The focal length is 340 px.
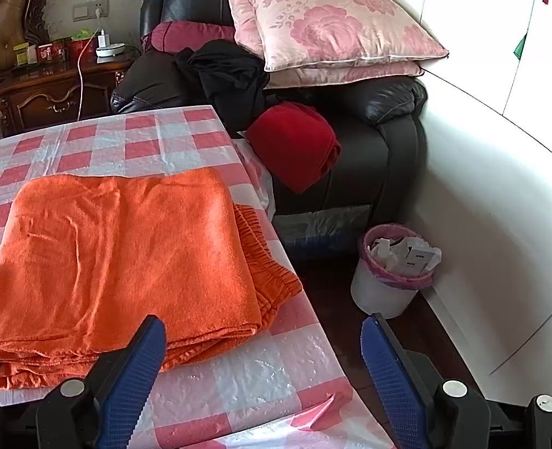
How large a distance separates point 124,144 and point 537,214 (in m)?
0.886

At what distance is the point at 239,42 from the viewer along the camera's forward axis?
94.5 centimetres

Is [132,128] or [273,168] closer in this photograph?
[132,128]

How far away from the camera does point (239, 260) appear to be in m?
0.288

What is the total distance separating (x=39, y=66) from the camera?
1.050m

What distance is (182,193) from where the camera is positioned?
0.357 m

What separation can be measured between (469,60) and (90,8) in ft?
5.067

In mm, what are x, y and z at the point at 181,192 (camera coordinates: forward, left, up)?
(358, 102, 35)

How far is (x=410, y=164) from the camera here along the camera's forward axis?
38.00 inches

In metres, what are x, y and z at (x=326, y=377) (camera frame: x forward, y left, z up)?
(0.261, -0.043, -0.127)

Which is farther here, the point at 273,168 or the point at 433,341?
the point at 433,341

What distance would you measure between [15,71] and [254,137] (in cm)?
120.2

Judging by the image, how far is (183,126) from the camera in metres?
0.582

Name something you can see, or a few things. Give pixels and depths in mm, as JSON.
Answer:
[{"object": "red blanket", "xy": [295, 140], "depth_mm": 751}, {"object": "elastic waistband", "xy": [268, 272], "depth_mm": 300}, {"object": "black leather armchair", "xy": [373, 129], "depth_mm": 939}, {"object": "white bin", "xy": [395, 272], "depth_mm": 917}]

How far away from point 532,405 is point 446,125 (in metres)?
0.998

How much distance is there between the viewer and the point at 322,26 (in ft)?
2.544

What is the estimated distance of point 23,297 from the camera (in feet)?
0.813

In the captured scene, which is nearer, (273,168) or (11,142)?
(11,142)
